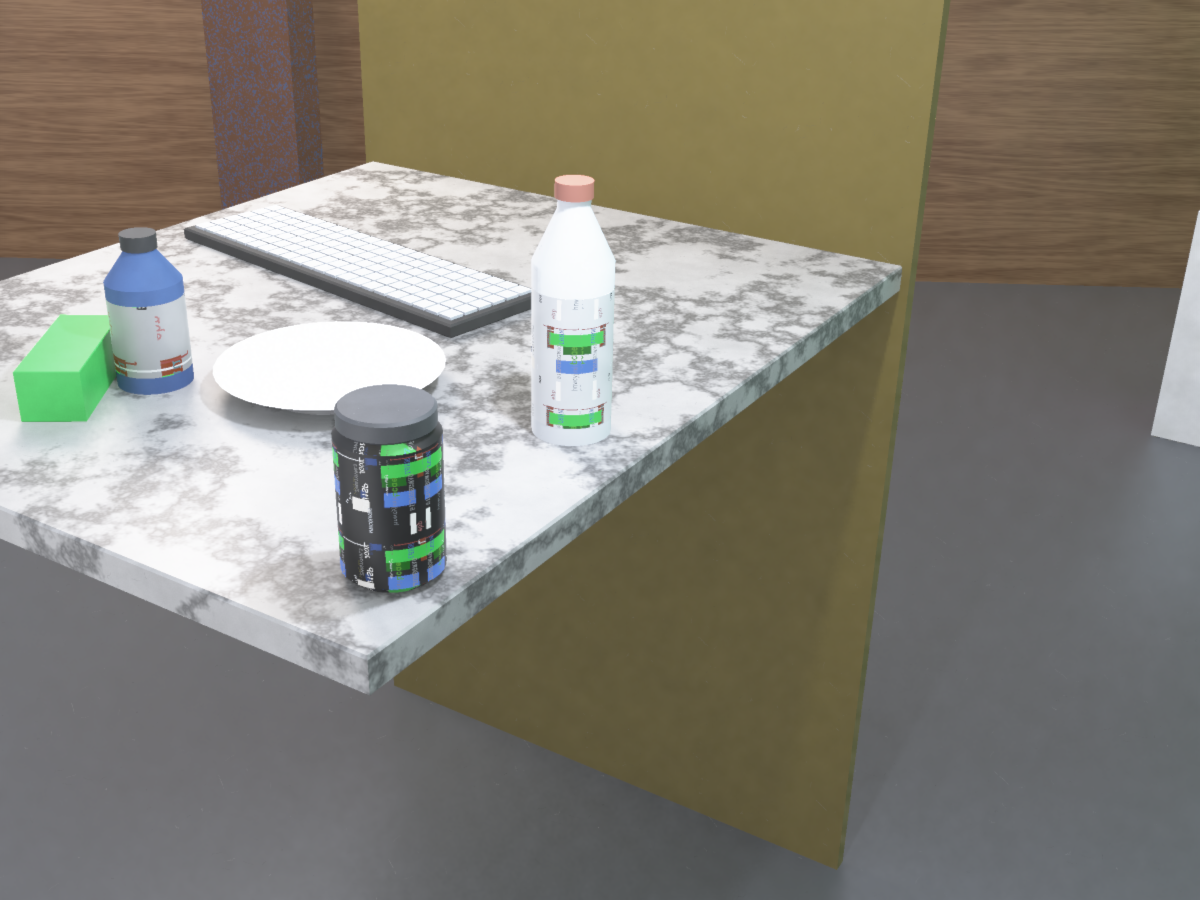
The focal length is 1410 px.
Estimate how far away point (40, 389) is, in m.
1.141
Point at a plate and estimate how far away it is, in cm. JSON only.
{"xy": [325, 364], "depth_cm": 126.4}
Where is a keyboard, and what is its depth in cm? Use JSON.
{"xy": [366, 269], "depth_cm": 145.9}
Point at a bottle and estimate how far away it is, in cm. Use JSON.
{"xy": [147, 317], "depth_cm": 117.7}
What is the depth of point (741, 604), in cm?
185.1
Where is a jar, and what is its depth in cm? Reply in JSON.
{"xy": [389, 487], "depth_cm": 89.0}
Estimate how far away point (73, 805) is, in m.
2.019
